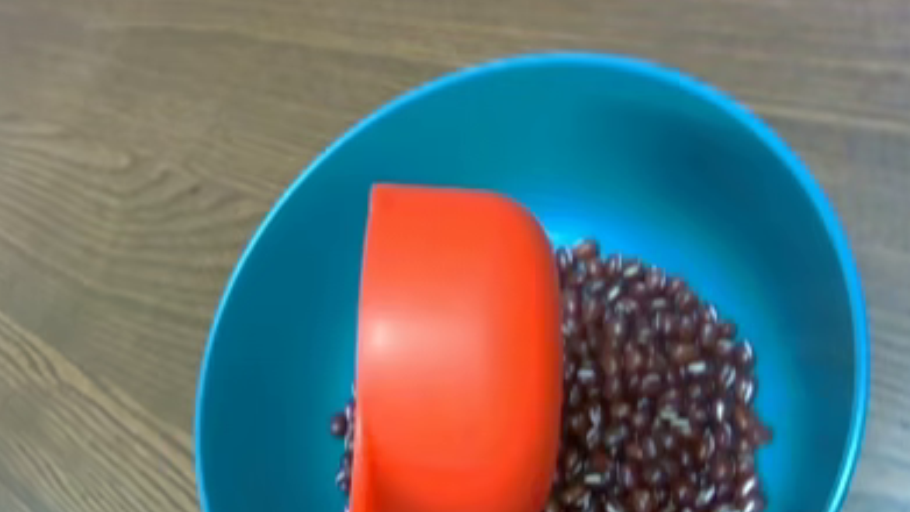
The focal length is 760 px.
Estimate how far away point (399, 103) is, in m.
0.212
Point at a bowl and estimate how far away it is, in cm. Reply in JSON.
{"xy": [631, 157], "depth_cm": 20.4}
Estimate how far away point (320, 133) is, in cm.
37.8
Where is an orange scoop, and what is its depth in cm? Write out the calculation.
Pixel: (457, 326)
Edge pixels: (355, 434), (555, 447)
Apparent span = √((555 − 355)² + (447 − 434)²) = 200 px
Real span ≈ 2.8 cm
Depth = focal length × real span ÷ apparent span = 760 × 2.8 ÷ 200 = 10.6 cm
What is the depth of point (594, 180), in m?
0.221
